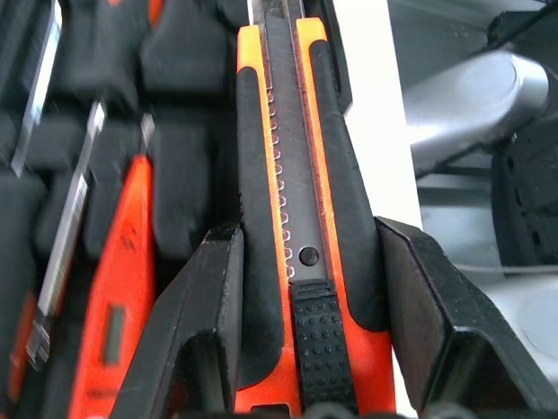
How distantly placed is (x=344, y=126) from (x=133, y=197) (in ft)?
0.243

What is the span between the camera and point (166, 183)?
4.76 inches

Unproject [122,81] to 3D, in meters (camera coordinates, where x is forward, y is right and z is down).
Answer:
(0.137, -0.061, -0.050)

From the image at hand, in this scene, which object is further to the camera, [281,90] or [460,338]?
[281,90]

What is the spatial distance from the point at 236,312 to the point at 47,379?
0.232 feet

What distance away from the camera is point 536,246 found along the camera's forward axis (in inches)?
14.60

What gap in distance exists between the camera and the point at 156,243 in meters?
0.116

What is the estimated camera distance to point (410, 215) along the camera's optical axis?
151 mm

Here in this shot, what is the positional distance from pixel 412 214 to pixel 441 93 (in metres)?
0.287

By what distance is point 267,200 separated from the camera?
103 millimetres

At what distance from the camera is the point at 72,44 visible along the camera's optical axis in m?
0.152

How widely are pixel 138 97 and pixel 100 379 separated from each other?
107 mm

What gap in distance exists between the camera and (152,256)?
115 millimetres

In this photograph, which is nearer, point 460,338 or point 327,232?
point 460,338

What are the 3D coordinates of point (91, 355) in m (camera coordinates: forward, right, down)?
(0.100, -0.054, 0.042)

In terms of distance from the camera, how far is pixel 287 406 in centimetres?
7.8
